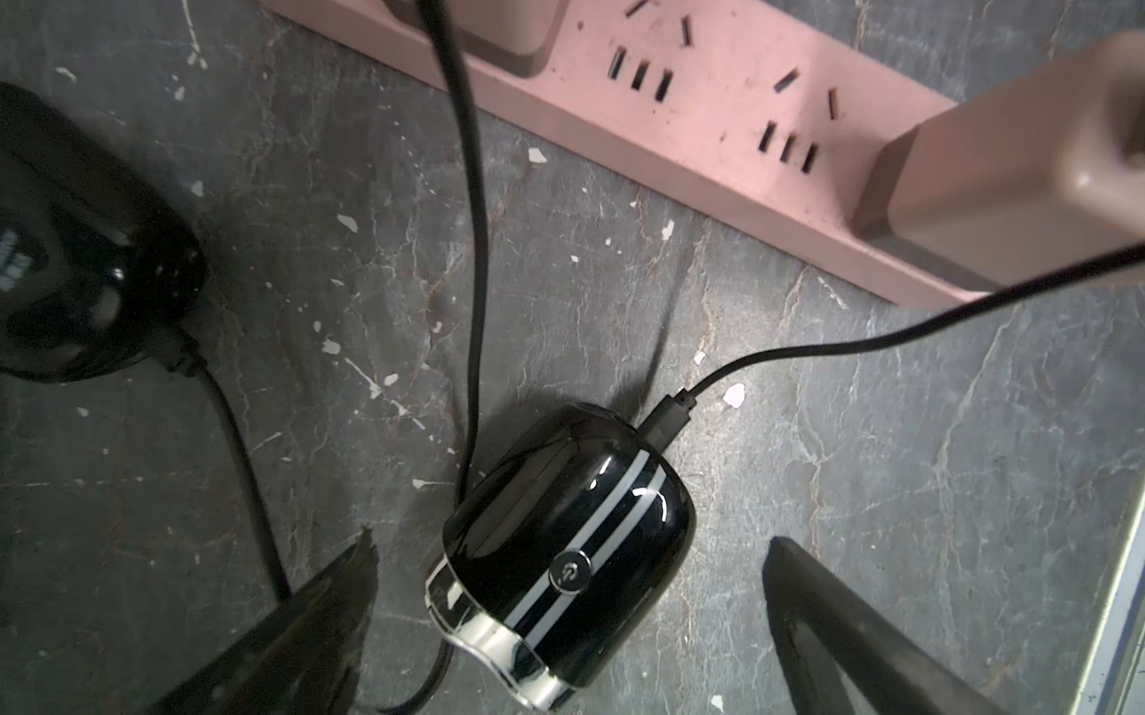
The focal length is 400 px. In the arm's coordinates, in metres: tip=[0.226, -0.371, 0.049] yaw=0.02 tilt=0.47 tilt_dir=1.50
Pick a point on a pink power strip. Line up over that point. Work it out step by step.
Pink power strip: at (753, 123)
Where the gripper would land: (570, 564)
Offset right in the picture ~ 0.047 m
Offset up in the picture ~ 0.102 m
Picture right, in the arm's axes = (cos(yaw), sin(yaw)) = (cos(0.02), sin(0.02)) = (1.000, 0.020)
Picture up, in the arm's axes = (-sin(yaw), cos(yaw)) = (-0.020, 1.000)
Move = offset right * picture right + offset up * picture up = 0.047 * (1.000, 0.020) + 0.102 * (-0.020, 1.000) = (0.045, 0.103) m
Target = tip + move = (0.226, -0.371) + (0.045, 0.103) = (0.271, -0.268) m
Length of the move = sqrt(0.045**2 + 0.103**2) = 0.112 m
Lined up before moving (within 0.02 m)? 0.112 >= 0.02, so no
